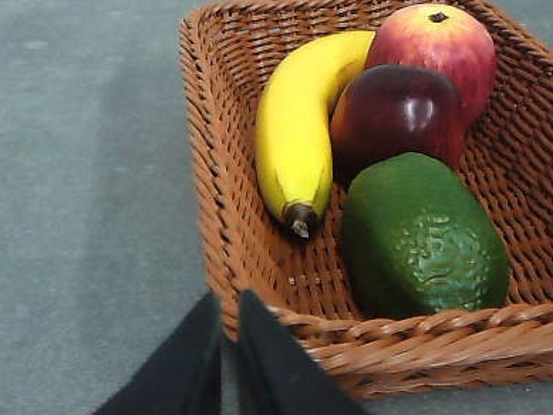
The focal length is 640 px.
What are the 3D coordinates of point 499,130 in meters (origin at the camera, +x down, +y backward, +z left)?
(-0.043, -0.362, -0.122)

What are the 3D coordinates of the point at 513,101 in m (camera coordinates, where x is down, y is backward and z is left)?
(-0.058, -0.356, -0.128)

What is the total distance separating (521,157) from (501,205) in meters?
0.03

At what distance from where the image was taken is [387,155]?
0.999 ft

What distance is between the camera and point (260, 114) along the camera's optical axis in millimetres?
337

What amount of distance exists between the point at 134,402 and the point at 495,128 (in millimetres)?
321

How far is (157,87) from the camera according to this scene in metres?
0.46

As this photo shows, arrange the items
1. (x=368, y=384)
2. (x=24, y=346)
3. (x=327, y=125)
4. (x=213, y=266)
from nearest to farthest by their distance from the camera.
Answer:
(x=213, y=266) → (x=368, y=384) → (x=24, y=346) → (x=327, y=125)

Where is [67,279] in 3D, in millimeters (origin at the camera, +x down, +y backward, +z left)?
(34, -301, 98)

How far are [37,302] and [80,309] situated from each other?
2.1 centimetres

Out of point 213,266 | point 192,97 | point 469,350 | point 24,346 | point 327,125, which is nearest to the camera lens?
point 469,350

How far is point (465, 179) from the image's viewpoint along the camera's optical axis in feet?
1.15

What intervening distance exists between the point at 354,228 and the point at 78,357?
124 millimetres

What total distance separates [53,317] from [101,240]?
2.06 inches

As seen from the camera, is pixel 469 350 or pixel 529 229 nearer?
pixel 469 350

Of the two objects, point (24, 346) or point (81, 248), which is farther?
point (81, 248)

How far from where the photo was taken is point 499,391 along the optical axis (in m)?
0.26

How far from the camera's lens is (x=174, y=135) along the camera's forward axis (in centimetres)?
40.6

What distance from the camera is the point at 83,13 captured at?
1.899ft

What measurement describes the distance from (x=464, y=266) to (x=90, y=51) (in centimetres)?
38.2

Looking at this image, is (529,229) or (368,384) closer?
(368,384)

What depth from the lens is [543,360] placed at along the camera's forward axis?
242 mm

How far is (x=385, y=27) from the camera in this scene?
35.7 cm
